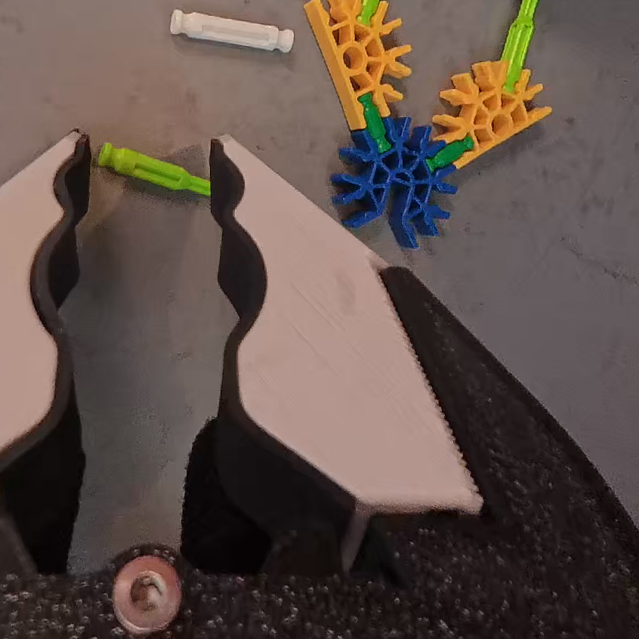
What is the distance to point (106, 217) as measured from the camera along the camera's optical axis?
146 millimetres

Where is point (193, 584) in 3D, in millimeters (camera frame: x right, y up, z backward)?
(-12, -23, -58)

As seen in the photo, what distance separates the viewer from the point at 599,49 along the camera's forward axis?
21.5 centimetres

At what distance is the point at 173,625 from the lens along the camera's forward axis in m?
0.06

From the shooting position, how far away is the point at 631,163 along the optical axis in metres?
0.23

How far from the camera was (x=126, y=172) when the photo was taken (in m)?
0.14

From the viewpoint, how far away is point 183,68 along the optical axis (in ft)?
0.48

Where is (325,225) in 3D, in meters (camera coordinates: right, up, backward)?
(0.000, 0.017, -0.108)

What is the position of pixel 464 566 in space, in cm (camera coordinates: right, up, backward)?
(1.2, -2.2, -6.9)

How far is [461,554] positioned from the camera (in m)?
0.07

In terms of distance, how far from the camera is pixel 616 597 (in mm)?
70

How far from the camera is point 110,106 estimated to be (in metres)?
0.14
